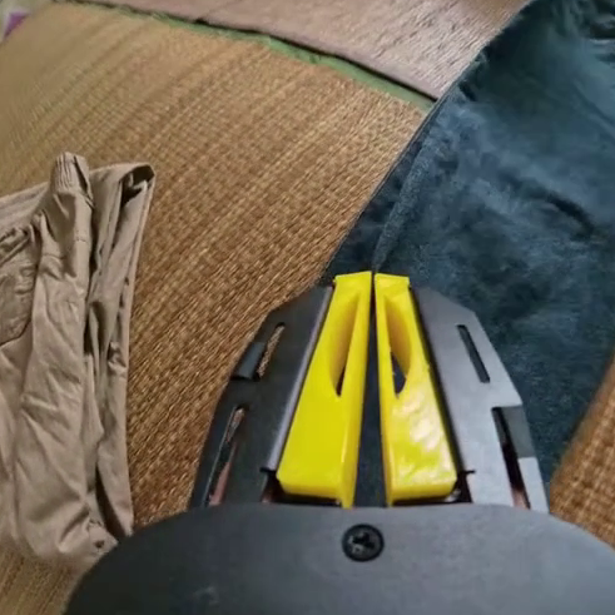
how far away is pixel x=559, y=198 from the camera in this shot
0.301 metres
Distance of pixel x=87, y=65 from the lens?
0.612 metres
So is pixel x=207, y=239 further from the camera than 0.2 metres, would you say? Reply YES or NO.
YES
